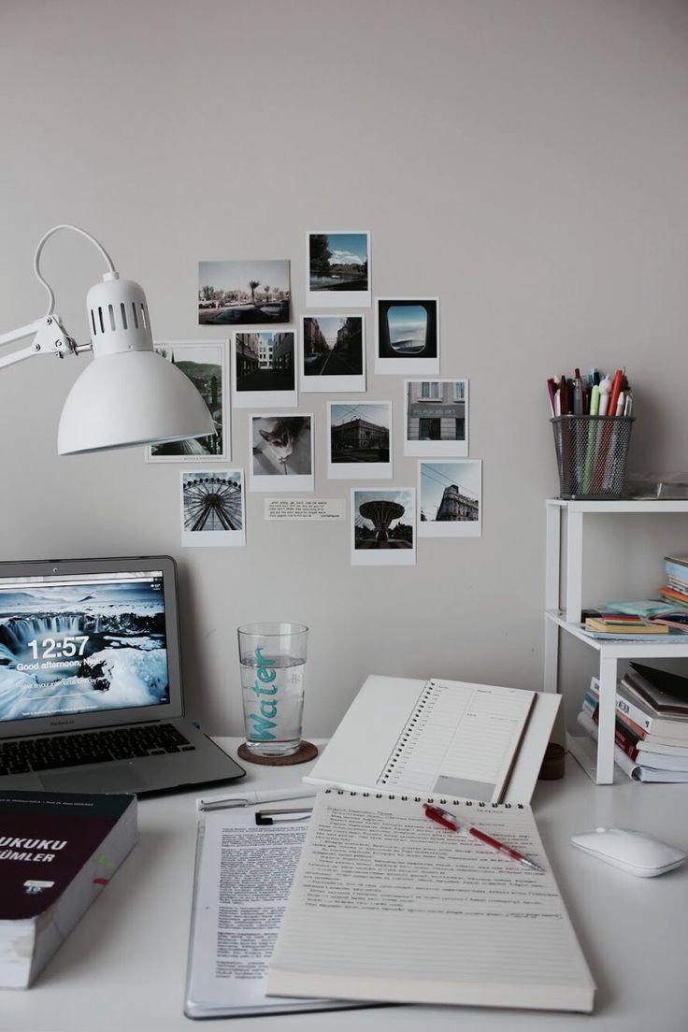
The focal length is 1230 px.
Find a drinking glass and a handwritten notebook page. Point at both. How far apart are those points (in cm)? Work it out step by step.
Drinking glass: at (272, 685), depth: about 134.9 cm
Handwritten notebook page: at (426, 913), depth: about 100.0 cm
Gap across the image: about 19.9 cm
Depth gap = 134.9 - 100.0 = 34.9 cm
Distance = sqrt(gap across the image^2 + depth gap^2) = sqrt(19.9^2 + 34.9^2) = 40.2 cm
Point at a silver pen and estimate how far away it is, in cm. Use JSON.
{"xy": [252, 797], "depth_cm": 121.9}
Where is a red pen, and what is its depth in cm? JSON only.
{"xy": [476, 834], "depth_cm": 111.5}
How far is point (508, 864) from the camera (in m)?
1.076
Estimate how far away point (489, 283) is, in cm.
146.9
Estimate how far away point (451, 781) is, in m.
1.233
